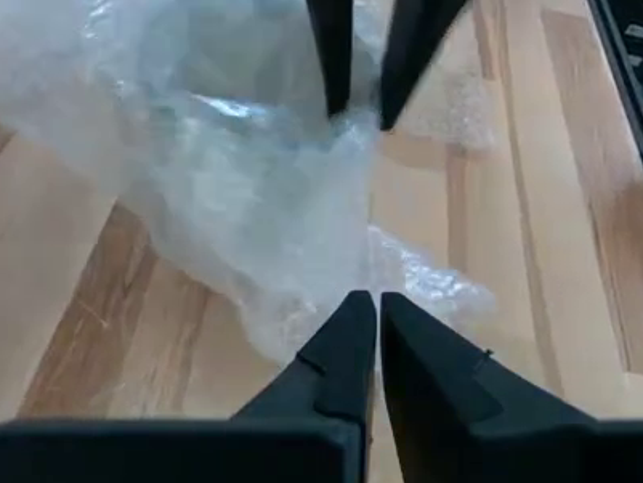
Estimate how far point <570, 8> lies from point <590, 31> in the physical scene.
3.4 centimeters
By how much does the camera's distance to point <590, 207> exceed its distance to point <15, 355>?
9.7 centimeters
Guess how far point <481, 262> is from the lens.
28.3 centimeters
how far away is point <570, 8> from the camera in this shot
45.5 centimeters
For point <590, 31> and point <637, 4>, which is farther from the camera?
Point <637, 4>
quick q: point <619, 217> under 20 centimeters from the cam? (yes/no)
No
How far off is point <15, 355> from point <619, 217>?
33.5 centimeters
